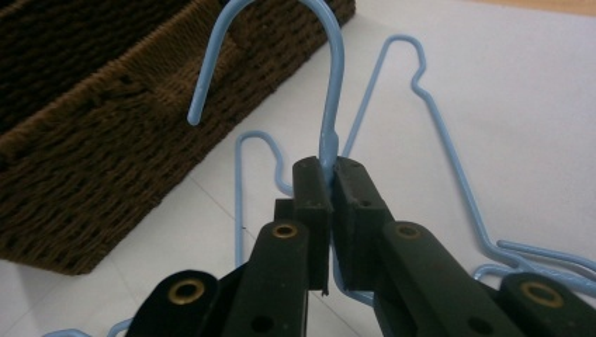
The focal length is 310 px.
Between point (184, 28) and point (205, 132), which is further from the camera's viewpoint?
point (205, 132)

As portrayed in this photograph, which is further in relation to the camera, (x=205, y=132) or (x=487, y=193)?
(x=205, y=132)

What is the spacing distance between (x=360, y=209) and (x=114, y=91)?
7.57 inches

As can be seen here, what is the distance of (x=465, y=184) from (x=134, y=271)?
250 millimetres

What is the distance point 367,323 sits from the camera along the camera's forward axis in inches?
6.77

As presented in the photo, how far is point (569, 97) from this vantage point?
20.8 centimetres

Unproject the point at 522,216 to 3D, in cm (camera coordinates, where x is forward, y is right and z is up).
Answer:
(17.8, 13.2, -2.9)

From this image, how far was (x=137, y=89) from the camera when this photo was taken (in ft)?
0.680

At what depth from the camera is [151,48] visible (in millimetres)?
202

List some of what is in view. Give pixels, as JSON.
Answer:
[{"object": "blue wire hanger", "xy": [331, 84]}]

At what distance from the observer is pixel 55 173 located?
0.656 ft

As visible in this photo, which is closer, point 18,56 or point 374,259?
point 374,259

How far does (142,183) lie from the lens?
0.815ft

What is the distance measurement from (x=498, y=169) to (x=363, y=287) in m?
0.167

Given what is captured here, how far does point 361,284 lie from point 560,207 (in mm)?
166

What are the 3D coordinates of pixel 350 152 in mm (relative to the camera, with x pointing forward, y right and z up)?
(239, 42, 12)

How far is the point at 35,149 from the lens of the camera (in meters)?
0.184

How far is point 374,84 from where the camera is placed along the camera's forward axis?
26.9 cm
